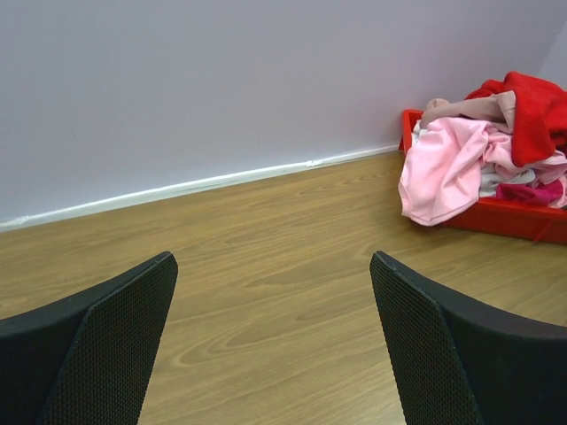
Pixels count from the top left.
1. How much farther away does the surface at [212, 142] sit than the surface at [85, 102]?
Approximately 11.8 centimetres
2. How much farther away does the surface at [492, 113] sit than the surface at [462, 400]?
Approximately 45.3 centimetres
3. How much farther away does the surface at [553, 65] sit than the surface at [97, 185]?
Approximately 15.9 centimetres
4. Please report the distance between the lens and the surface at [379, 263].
Approximately 14.1 centimetres
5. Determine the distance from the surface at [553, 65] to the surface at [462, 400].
Approximately 97.1 centimetres
